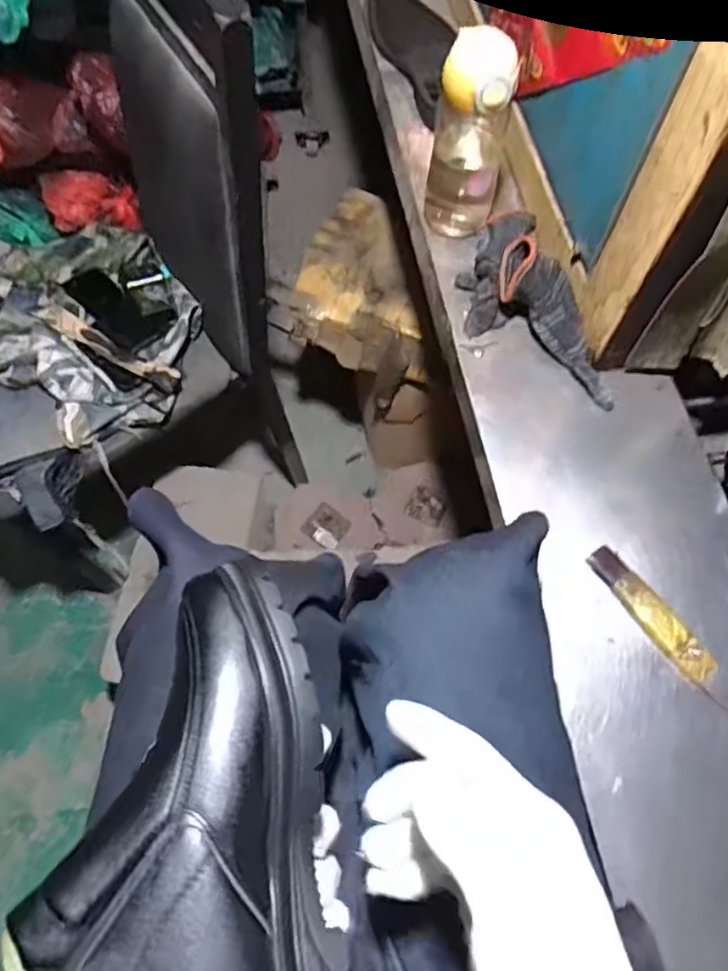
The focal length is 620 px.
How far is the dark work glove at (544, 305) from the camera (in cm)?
63.5
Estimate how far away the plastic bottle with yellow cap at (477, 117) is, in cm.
63.4
